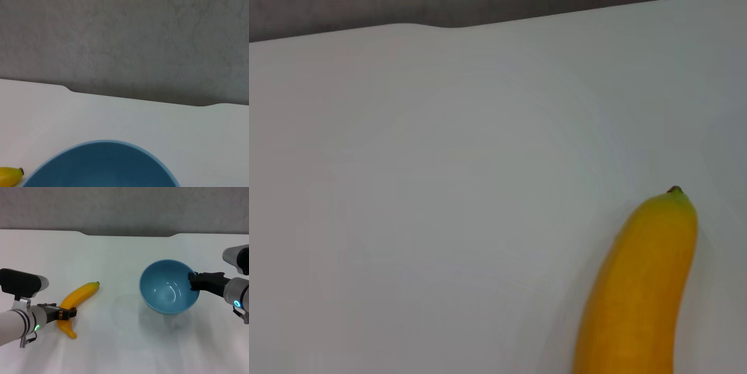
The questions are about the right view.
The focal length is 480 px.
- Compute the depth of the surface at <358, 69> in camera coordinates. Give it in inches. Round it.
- Approximately 14 inches.
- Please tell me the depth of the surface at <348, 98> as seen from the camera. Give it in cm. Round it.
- Looks like 35 centimeters.
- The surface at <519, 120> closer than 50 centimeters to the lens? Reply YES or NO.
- YES
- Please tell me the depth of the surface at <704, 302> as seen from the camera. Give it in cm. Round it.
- Roughly 26 centimeters.
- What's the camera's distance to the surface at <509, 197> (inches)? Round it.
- 12 inches from the camera.
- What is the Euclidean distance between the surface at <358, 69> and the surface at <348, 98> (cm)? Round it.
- It's about 3 centimeters.
